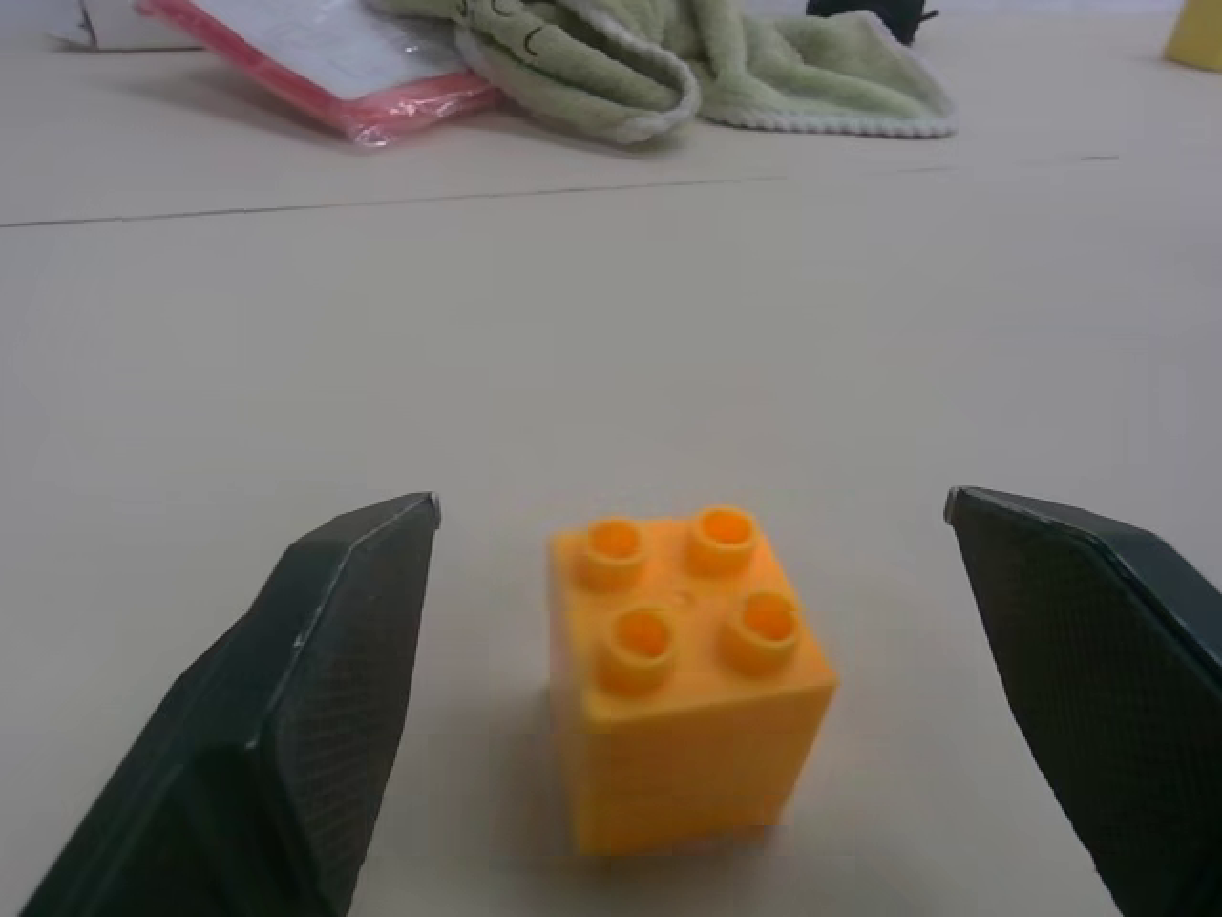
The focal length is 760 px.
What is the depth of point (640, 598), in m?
0.096
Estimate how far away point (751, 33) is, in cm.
41.2
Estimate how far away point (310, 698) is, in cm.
6.1
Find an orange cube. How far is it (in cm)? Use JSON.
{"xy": [688, 667], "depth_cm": 8.9}
